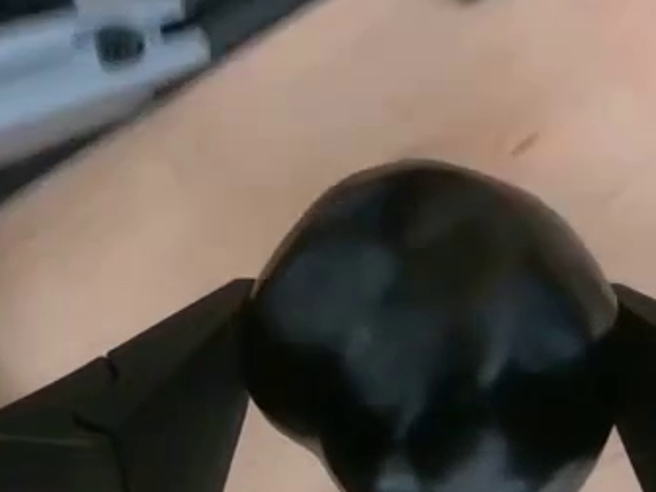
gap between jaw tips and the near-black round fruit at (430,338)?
3.1 centimeters

